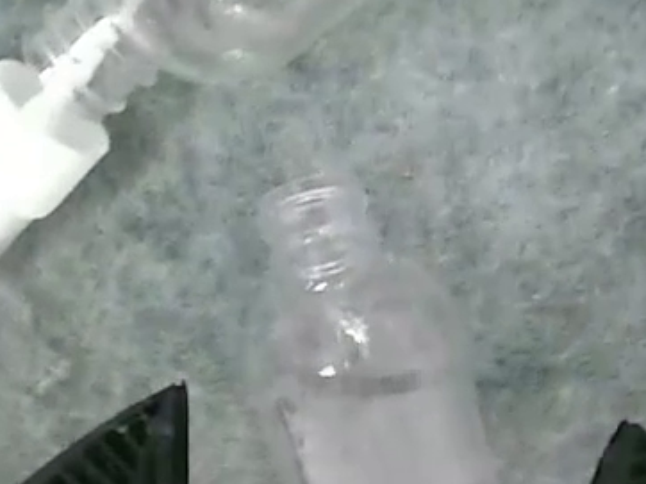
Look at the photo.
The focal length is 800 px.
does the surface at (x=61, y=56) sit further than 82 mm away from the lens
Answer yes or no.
yes

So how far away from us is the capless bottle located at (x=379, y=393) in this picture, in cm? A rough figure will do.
18 cm

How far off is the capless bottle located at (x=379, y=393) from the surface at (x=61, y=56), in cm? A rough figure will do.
10 cm

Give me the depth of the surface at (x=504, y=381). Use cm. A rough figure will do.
18 cm

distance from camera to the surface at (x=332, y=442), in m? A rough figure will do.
0.18 m

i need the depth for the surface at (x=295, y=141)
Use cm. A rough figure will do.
16 cm

